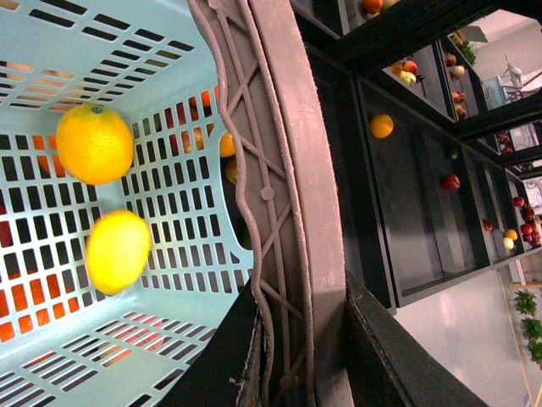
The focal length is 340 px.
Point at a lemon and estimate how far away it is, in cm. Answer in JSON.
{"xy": [117, 252], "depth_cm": 30.6}
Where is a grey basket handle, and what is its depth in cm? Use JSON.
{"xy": [291, 220], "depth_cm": 8.1}
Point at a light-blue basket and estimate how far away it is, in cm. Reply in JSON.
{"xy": [51, 51], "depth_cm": 22.8}
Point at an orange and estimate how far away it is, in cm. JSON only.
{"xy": [94, 142], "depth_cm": 28.2}
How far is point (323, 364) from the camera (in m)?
0.080
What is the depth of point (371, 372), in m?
0.072
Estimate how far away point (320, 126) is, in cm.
8.5
